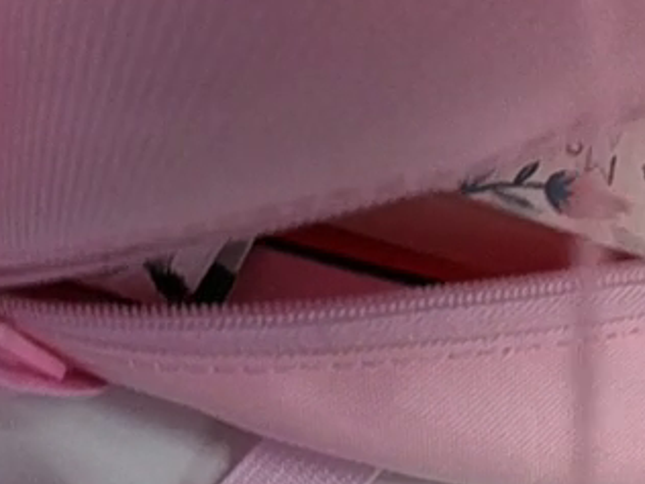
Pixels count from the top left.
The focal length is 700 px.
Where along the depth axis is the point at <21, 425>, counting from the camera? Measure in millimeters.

165 millimeters.

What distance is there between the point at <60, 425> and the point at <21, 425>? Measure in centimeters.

Close to 1 centimeter.

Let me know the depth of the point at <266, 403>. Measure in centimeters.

Estimated at 12 centimeters.

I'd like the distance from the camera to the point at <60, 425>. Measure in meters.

Depth: 0.17 meters.

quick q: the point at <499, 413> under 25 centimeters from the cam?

Yes

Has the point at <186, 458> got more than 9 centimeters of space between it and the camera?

Yes

